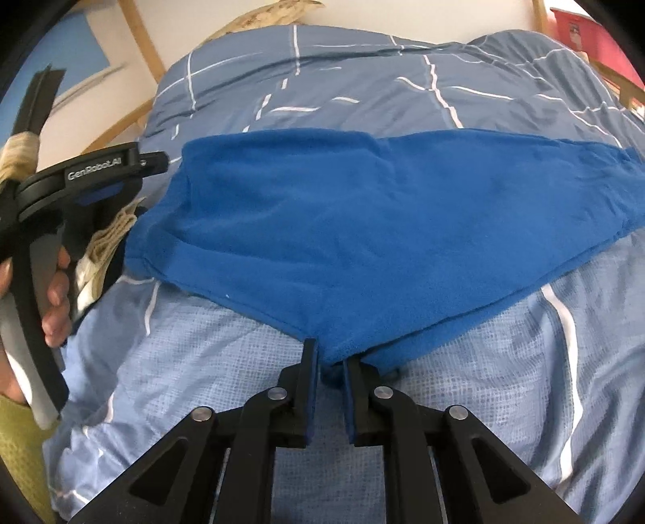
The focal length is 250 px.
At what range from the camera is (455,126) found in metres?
0.23

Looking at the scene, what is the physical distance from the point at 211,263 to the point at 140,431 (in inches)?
5.23

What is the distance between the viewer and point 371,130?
248 mm

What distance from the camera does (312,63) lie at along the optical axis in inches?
20.40

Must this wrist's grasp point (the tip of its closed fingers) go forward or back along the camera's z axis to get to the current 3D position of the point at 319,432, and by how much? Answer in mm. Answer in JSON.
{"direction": "back", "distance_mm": 30}

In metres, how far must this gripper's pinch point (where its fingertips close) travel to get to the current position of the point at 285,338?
0.03

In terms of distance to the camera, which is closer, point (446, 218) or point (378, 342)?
point (378, 342)

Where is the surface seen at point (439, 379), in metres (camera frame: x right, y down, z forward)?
(0.052, 0.047, 0.100)

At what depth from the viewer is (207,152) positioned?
18.5 centimetres

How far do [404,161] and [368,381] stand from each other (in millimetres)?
168

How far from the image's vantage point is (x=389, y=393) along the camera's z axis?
77 mm

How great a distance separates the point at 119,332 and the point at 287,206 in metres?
0.20

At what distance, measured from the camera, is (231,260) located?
159mm

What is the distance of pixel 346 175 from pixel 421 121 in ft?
0.54

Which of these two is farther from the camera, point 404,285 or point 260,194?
point 260,194

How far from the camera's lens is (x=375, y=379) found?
0.292 ft

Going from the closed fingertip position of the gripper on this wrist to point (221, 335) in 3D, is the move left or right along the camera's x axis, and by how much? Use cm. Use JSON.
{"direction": "left", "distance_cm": 6.7}

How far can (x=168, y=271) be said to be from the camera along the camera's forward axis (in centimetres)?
16.5

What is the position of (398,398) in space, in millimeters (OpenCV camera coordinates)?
(24, 41, 74)

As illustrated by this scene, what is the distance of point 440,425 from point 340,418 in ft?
0.17

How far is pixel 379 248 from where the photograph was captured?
14.0 centimetres

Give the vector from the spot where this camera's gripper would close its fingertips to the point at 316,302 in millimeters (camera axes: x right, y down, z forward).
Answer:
(-7, -23, 2)

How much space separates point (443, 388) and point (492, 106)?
0.39 m

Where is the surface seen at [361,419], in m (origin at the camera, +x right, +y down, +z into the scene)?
(0.011, 0.045, 0.069)

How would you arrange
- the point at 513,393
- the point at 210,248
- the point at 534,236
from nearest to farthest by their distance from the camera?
the point at 513,393 < the point at 534,236 < the point at 210,248

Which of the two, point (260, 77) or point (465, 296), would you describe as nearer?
point (465, 296)

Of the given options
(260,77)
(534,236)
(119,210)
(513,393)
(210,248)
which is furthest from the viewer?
(260,77)
